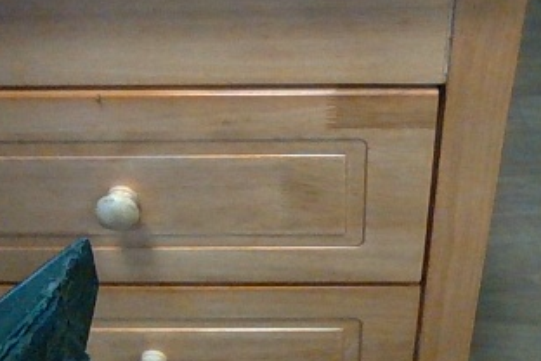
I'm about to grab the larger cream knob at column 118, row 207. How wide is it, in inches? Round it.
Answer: Something like 1 in.
